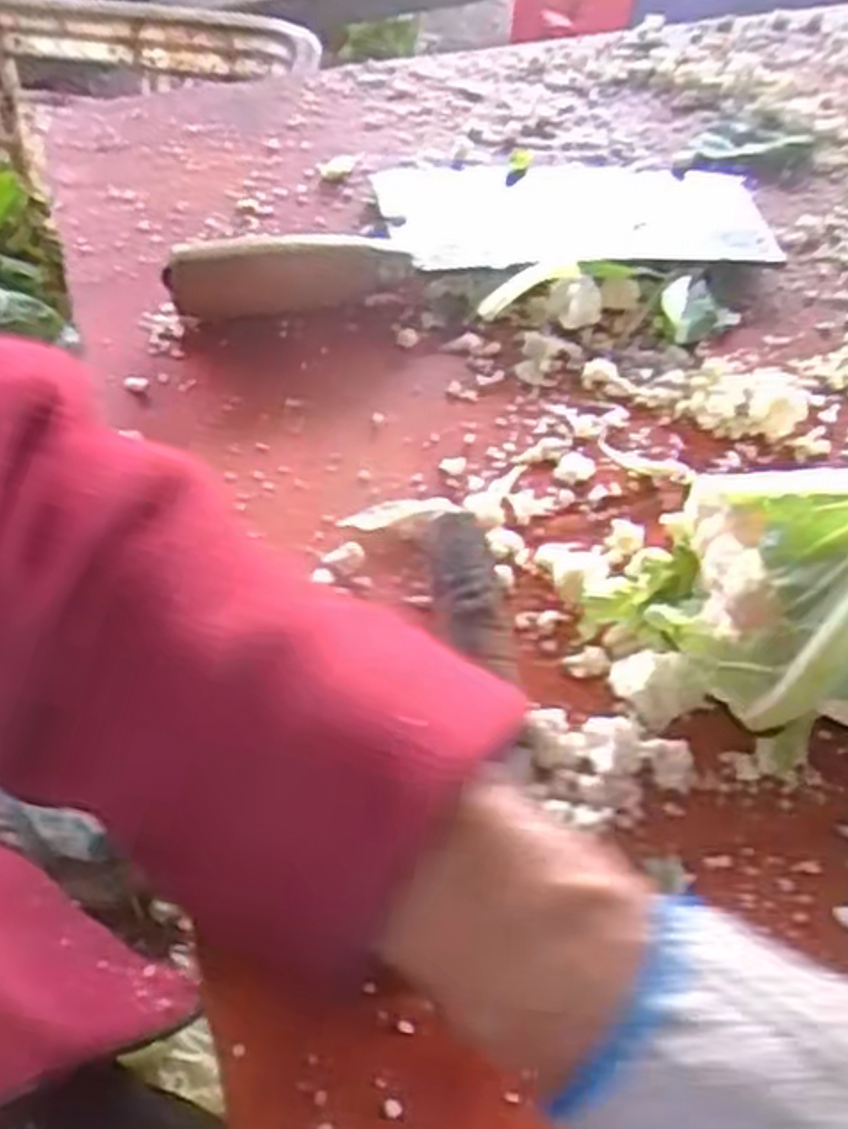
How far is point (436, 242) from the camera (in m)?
0.503
